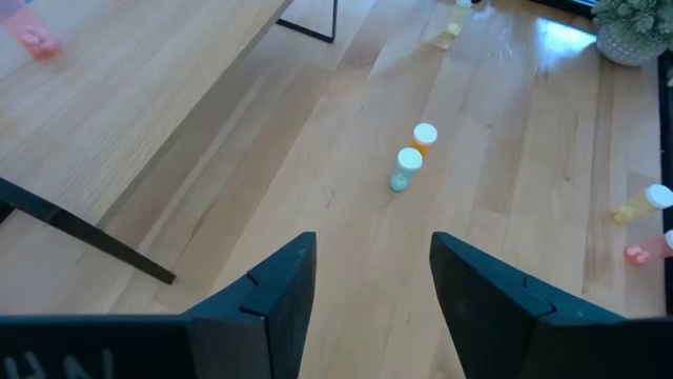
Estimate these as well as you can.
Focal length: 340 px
Report the depth value at point <47, 299>. Give it in millimeters. Number only.
=> 338
If I'm looking through this camera, how far away is point <140, 130>? Give it in millimeters. Number only.
=> 259
Please compare point <405, 266> and point <14, 199> and say which is nearer to the camera.
=> point <14, 199>
camera to point <259, 217> distance pls
Give it in millimeters. Number only.
=> 392
